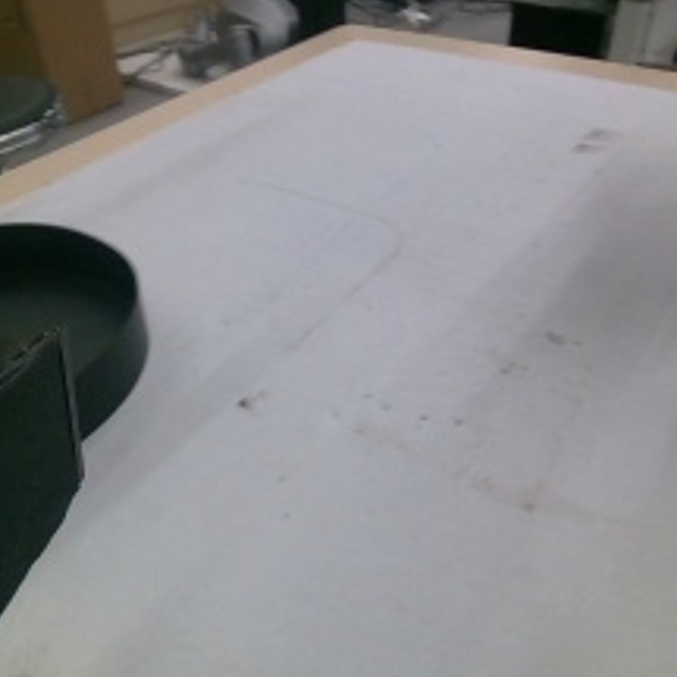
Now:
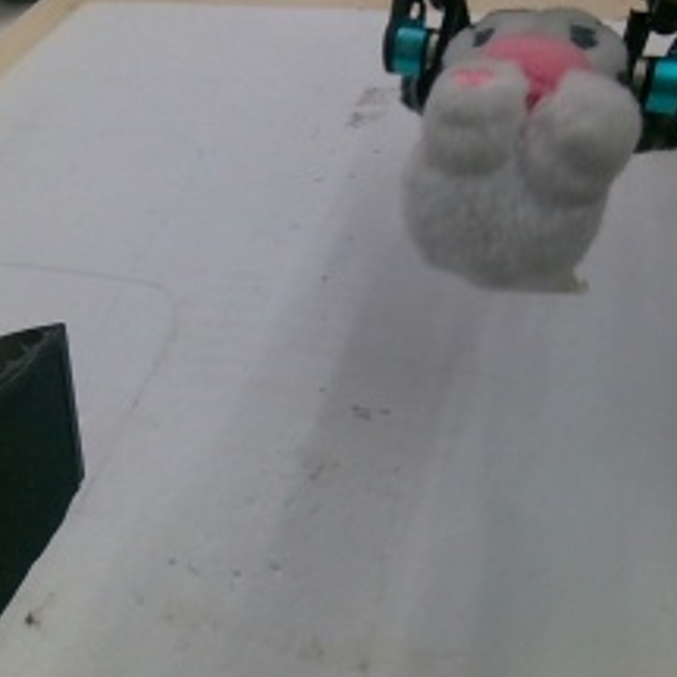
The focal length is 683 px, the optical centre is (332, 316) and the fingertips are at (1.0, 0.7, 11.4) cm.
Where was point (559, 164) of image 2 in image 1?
out of view
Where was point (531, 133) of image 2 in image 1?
out of view
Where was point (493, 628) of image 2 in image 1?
[659, 513]
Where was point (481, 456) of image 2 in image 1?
[669, 392]
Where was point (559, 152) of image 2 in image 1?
out of view
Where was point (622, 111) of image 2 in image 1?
out of view
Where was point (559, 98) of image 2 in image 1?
out of view
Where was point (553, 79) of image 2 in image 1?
out of view
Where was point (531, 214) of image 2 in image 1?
out of view
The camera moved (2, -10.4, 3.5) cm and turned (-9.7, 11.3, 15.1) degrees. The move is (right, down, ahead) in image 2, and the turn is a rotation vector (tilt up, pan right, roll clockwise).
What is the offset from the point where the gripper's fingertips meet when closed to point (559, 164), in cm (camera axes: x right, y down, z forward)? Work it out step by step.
In image 1: out of view, so can't triangulate
Depth ≈ 13.6 cm
Right of the camera = (x - centre x) * depth / focal length = (559 - 332) * 13.6 / 683 = 4.5 cm
Down from the camera = (y - centre y) * depth / focal length = (164 - 316) * 13.6 / 683 = -3.0 cm
From the fingertips = (right, down, depth) - fingertips = (4.5, -3.0, 13.6) - (1.0, 0.7, 11.4) = (3.5, -3.7, 2.2) cm
Is that point where the fingertips would close? no
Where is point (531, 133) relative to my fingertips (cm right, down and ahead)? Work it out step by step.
In image 1: out of view, so can't triangulate
Depth ≈ 13.9 cm
Right of the camera = (x - centre x) * depth / focal length = (531 - 332) * 13.9 / 683 = 4.0 cm
Down from the camera = (y - centre y) * depth / focal length = (133 - 316) * 13.9 / 683 = -3.7 cm
From the fingertips = (right, down, depth) - fingertips = (4.0, -3.7, 13.9) - (1.0, 0.7, 11.4) = (3.0, -4.4, 2.5) cm
Is that point where the fingertips would close? no
